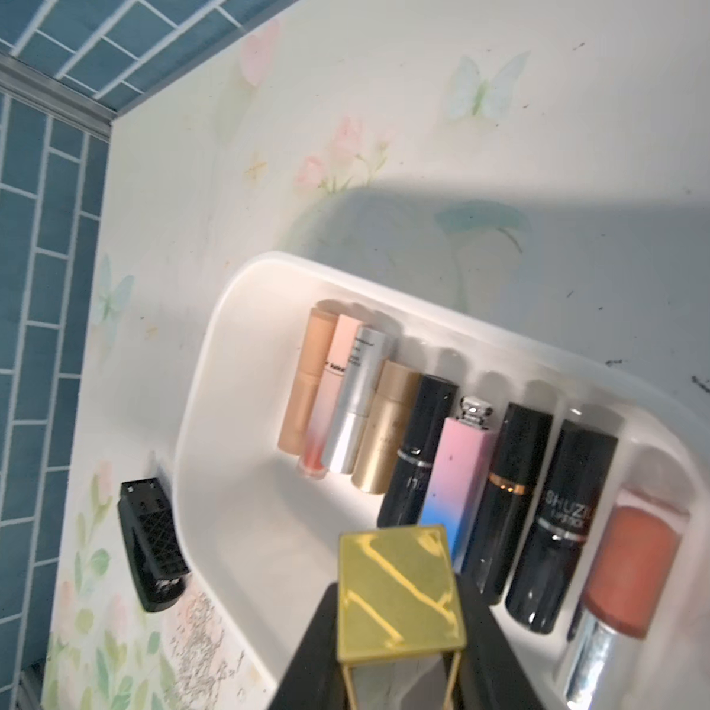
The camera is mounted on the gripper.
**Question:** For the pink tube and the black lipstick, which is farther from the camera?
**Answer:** The pink tube

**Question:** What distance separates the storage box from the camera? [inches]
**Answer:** Approx. 9.2 inches

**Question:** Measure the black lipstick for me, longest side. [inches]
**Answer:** Approx. 3.0 inches

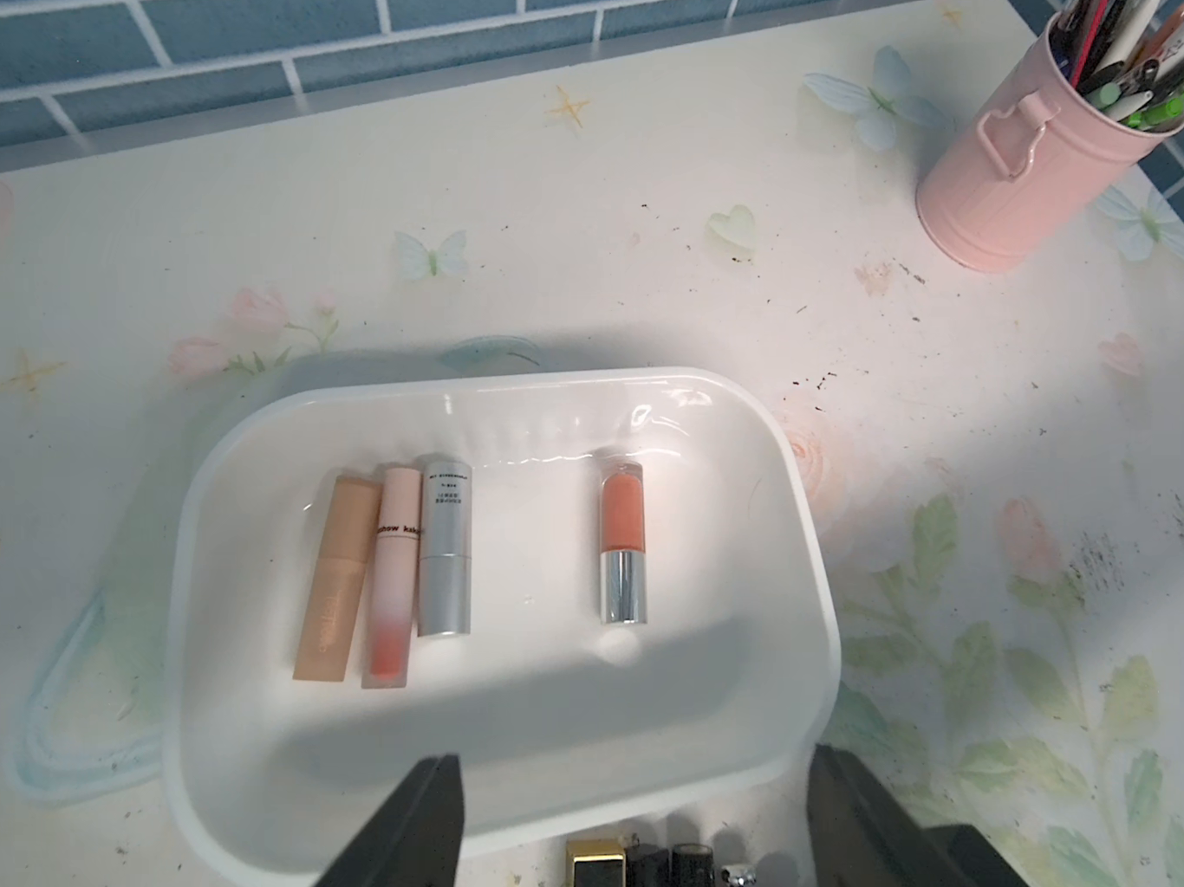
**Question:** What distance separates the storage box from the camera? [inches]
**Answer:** Approx. 10.0 inches

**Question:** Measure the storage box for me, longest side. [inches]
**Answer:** Approx. 9.7 inches

